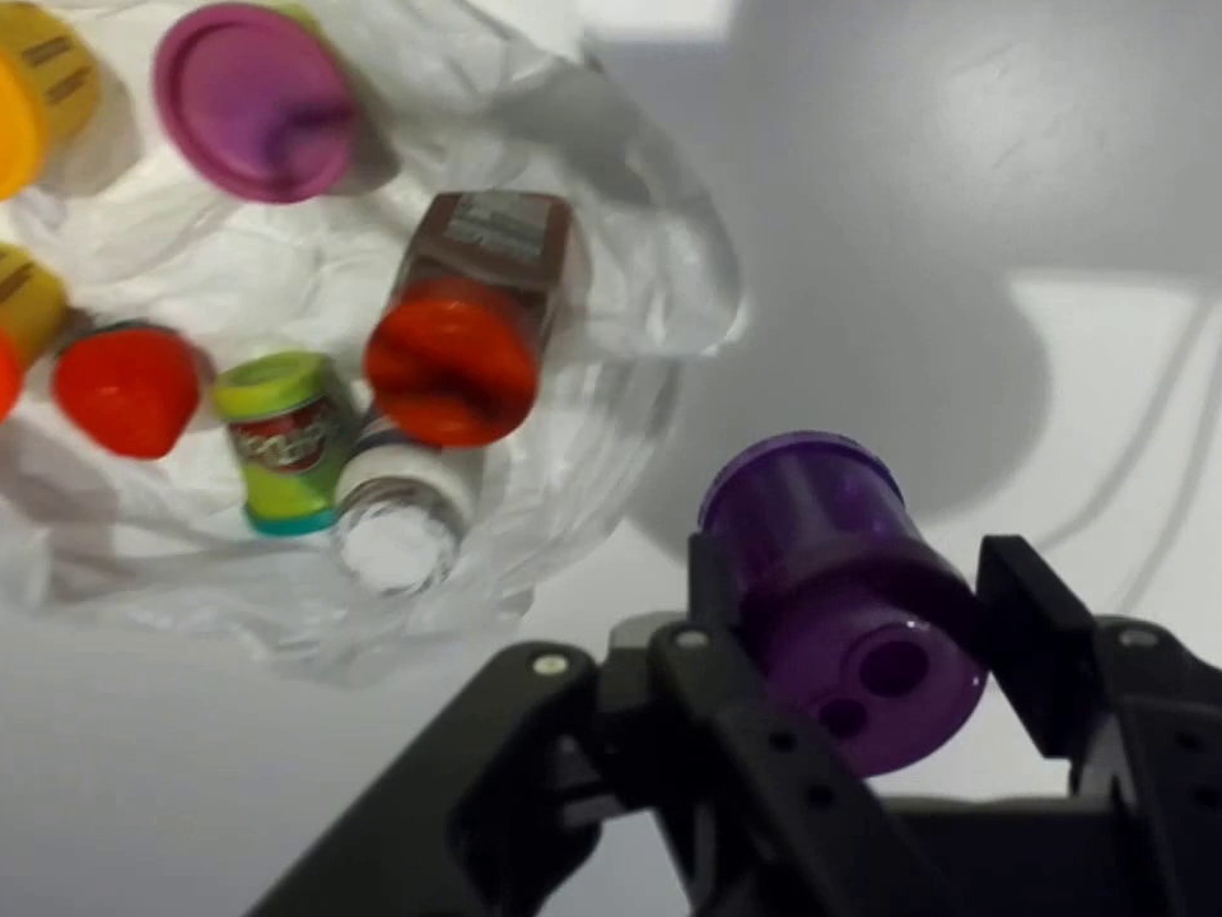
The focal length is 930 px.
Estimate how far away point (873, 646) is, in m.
0.148
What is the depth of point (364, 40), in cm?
25.2
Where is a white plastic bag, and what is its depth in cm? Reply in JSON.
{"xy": [586, 129], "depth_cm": 26.8}
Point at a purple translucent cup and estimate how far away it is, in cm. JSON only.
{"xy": [808, 511], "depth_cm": 16.5}
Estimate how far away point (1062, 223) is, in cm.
33.7
